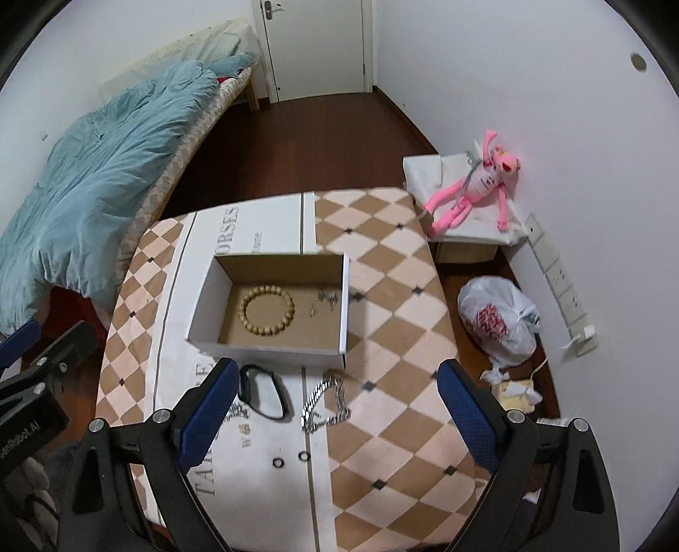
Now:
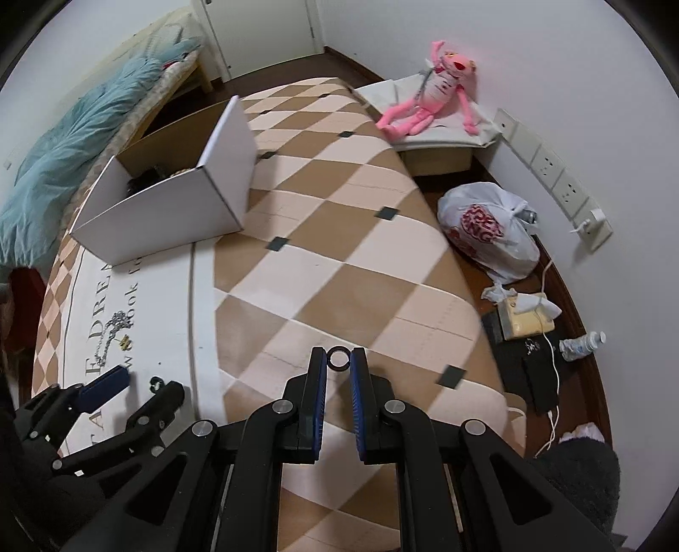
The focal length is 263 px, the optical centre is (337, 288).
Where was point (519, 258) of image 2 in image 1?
[517, 353]
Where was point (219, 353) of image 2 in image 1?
[329, 449]
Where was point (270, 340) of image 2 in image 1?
[362, 445]
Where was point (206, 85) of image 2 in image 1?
[254, 102]
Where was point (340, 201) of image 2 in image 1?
[410, 360]
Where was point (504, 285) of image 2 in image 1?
[500, 369]
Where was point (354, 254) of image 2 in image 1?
[414, 401]
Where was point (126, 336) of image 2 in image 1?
[246, 425]
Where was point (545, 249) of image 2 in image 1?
[541, 342]
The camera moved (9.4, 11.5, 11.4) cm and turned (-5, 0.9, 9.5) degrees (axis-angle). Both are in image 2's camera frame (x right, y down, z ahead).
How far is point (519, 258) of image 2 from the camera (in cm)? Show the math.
In image 1: (517, 353)
Lens distortion: too large to triangulate
Estimated depth ≈ 50.9 cm
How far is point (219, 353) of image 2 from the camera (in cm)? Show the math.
In image 1: (329, 449)
Lens distortion: too large to triangulate
Estimated depth ≈ 15.8 cm
